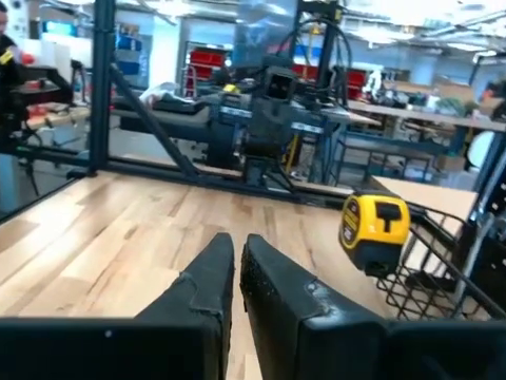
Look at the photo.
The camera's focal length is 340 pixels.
Which way, right or left, is the wrong direction to pan the camera to centre the yellow tape measure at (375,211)? Answer: left
Hooking the yellow tape measure and towing it rightward across the picture would take it which way, toward the centre or away from the centre? Answer: away from the centre
